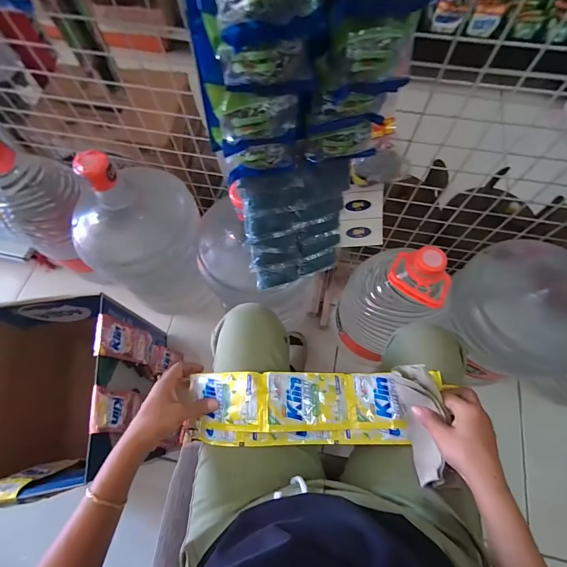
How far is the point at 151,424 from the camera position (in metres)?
0.391

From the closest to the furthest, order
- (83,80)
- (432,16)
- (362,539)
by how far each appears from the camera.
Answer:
(362,539), (83,80), (432,16)

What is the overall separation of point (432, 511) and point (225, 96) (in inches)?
20.95

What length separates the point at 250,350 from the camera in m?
0.461

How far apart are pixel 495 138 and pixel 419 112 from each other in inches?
5.12

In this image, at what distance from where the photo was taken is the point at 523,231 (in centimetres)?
66.4

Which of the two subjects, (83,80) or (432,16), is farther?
(432,16)

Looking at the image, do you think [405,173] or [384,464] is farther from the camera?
[405,173]

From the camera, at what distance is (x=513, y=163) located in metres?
0.523

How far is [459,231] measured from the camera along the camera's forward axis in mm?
713

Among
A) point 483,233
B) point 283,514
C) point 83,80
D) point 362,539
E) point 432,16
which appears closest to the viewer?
point 362,539

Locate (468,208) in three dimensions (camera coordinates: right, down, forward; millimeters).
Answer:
(375, -152, 635)

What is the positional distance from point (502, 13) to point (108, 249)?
1.582 m

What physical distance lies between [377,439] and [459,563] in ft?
0.466

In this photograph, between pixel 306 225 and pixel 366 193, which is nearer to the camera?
pixel 306 225

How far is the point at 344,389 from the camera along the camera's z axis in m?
0.457

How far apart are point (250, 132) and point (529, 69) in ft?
1.191

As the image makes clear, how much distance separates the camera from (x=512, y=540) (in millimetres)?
305

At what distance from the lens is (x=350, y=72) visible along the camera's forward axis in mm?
282

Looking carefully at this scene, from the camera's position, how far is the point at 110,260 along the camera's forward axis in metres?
0.707

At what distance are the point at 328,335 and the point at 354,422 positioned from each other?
0.515 meters

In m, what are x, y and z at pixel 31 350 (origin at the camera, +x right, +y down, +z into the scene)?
(-0.587, 0.156, 0.730)

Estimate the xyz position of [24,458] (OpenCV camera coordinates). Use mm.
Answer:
(-611, 413, 740)
